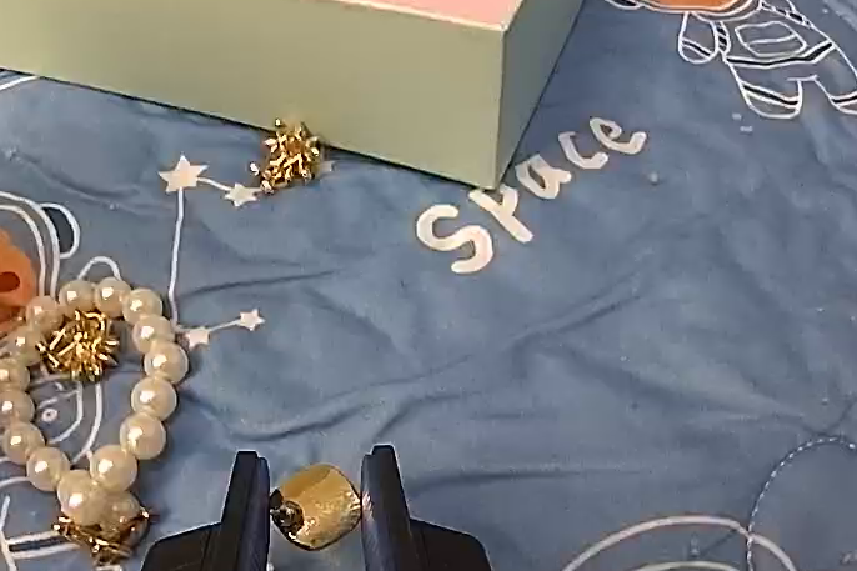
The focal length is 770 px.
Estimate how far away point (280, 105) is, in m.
0.206
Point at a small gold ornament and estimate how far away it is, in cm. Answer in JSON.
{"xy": [80, 347], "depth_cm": 17.7}
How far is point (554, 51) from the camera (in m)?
0.214
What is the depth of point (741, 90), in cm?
20.7
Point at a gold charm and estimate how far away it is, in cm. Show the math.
Location: (316, 505)
Edge pixels: (291, 475), (340, 537)
Span in pixels = sqrt((340 - 291)^2 + (537 - 475)^2) = 79 px
Physical span ≈ 1.4 cm
Depth = focal length * physical span / span in pixels = 770 * 1.4 / 79 = 13.6 cm
